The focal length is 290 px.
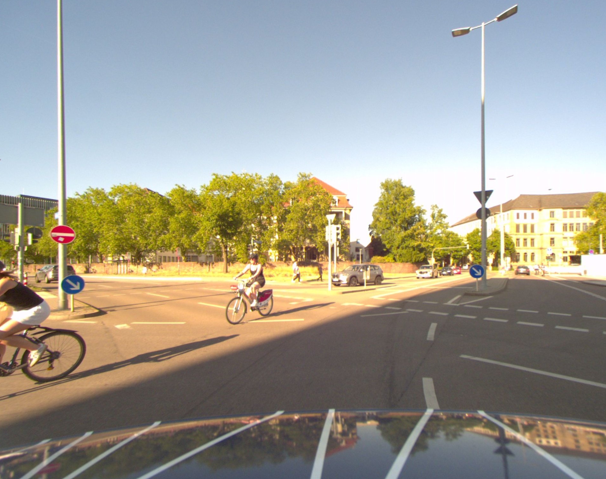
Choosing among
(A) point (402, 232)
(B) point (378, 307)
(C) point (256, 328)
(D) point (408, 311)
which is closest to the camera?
(C) point (256, 328)

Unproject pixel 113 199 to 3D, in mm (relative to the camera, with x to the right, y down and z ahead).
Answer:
(-37371, -7637, 63302)

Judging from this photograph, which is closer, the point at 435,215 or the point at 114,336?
the point at 114,336

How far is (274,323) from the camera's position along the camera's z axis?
7559 millimetres

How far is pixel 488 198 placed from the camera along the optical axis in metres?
12.5

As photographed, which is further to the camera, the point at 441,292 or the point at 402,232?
the point at 402,232

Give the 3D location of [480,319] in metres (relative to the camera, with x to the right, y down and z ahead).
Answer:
(4.84, 2.15, 7.27)

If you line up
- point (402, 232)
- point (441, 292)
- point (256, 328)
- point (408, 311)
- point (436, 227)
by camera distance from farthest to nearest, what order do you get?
point (402, 232), point (436, 227), point (441, 292), point (408, 311), point (256, 328)

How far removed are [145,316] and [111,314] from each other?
171 centimetres

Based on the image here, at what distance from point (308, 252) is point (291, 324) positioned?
58.8 meters

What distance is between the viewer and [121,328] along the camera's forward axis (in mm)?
7947

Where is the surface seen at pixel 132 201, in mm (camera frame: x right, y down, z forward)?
(-33211, -7260, 62062)

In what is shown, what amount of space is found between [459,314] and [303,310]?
4831 millimetres

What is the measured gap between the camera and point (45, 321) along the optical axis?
3925 millimetres

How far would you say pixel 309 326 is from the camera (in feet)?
23.3

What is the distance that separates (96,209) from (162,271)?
22.6 metres

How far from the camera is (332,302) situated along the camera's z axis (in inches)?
433

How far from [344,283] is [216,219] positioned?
21.0m

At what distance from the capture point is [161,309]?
10.9m

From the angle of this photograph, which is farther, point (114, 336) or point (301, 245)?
point (301, 245)

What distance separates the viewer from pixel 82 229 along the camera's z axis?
193 ft

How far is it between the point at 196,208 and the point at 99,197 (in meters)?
18.9

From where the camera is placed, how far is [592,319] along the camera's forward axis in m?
6.78
